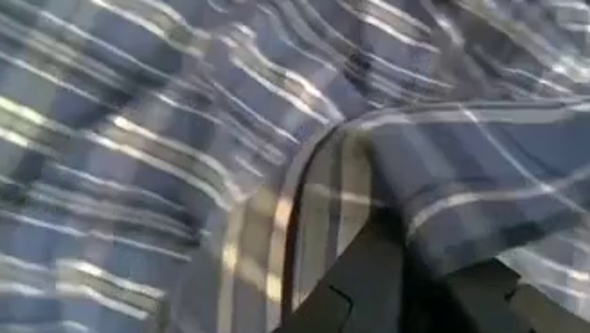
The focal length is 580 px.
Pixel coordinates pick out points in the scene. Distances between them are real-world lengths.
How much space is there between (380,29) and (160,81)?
0.18m

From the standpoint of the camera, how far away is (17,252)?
1.301 ft

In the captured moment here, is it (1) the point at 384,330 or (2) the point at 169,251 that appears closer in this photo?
(1) the point at 384,330

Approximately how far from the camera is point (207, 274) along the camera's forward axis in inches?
16.38

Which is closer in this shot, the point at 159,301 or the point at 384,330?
the point at 384,330

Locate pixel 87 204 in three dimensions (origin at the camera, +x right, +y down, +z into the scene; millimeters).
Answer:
(-143, 26, 425)

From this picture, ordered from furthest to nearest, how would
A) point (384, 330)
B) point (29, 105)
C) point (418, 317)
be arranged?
point (29, 105) > point (418, 317) > point (384, 330)

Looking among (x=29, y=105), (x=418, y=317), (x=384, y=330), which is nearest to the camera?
(x=384, y=330)

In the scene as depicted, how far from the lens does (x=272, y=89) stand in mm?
475

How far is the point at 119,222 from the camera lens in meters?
0.43

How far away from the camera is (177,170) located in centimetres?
44.6

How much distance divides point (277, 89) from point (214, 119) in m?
0.06

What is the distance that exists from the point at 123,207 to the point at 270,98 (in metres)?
0.14

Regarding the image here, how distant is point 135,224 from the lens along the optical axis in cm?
42.9

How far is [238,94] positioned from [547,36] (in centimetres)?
26.3

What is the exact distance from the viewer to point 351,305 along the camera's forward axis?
0.07m

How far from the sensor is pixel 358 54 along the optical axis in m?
0.47

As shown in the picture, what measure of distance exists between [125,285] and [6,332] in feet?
0.25

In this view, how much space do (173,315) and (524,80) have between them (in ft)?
1.08

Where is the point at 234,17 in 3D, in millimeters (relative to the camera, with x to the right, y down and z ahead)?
(-48, -122, 480)

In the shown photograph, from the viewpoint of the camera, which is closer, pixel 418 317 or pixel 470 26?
pixel 418 317

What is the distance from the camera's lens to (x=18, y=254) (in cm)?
39.7

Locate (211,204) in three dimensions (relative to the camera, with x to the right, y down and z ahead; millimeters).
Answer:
(-61, 28, 444)
